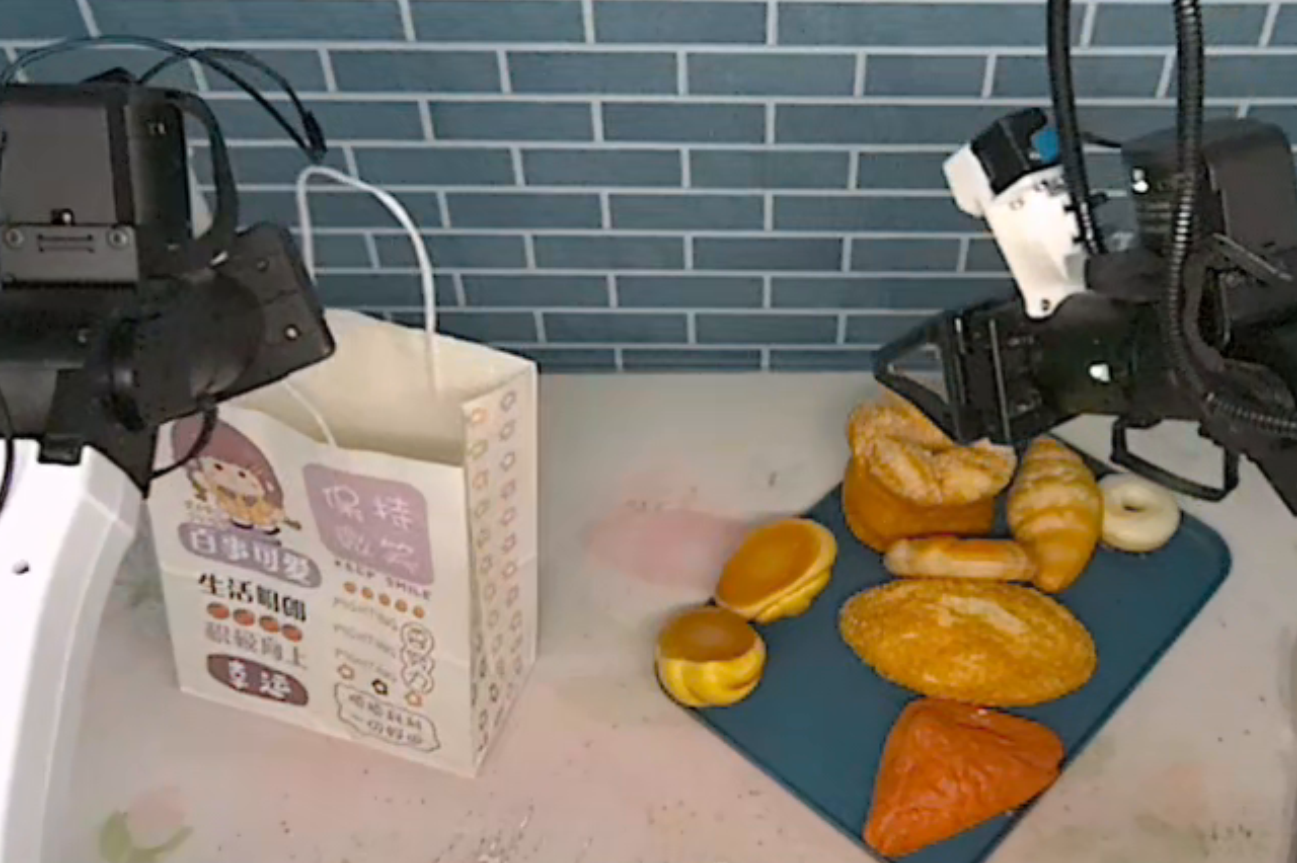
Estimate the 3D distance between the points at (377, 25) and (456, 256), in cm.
21.2
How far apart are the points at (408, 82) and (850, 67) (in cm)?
31.7
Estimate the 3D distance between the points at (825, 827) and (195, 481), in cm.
45.0
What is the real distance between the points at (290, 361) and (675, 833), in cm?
44.6
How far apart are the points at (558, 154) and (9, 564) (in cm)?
71.5
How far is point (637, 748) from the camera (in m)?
1.03
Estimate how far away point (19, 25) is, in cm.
104.1
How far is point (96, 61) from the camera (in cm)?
105.7
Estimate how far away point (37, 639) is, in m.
0.46
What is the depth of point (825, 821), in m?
0.98
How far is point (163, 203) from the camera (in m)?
0.57
